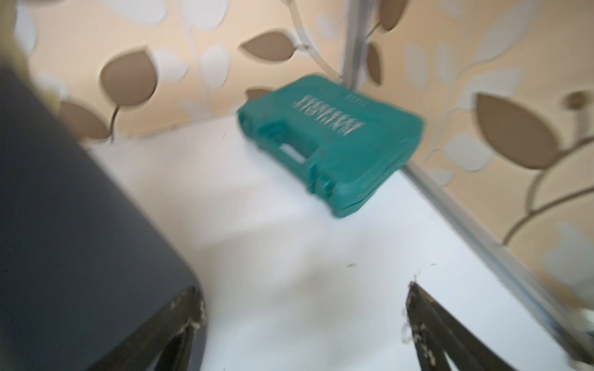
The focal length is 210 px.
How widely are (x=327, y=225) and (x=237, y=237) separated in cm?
10.7

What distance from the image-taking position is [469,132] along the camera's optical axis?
0.283m

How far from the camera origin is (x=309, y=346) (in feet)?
0.586

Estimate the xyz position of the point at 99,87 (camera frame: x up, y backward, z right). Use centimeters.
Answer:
(14.3, -33.9, -33.2)

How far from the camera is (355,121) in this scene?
278 mm

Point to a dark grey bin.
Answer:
(80,225)

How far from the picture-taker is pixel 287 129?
28.8 centimetres

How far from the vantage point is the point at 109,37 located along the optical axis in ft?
1.015

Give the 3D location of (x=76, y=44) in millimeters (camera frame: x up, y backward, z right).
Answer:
(187, -303, -330)

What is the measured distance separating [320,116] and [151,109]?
320 millimetres

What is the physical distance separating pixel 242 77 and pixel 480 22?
0.362 m

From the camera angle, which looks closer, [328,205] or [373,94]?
[328,205]

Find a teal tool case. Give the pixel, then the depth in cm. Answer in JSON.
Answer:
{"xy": [330, 141], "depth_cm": 25.3}

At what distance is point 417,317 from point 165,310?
95 mm

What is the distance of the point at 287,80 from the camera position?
0.437m

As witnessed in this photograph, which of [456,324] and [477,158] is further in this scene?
[477,158]

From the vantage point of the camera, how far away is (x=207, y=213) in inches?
10.48

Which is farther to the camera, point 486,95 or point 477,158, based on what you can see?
point 477,158

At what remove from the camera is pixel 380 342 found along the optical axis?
179mm
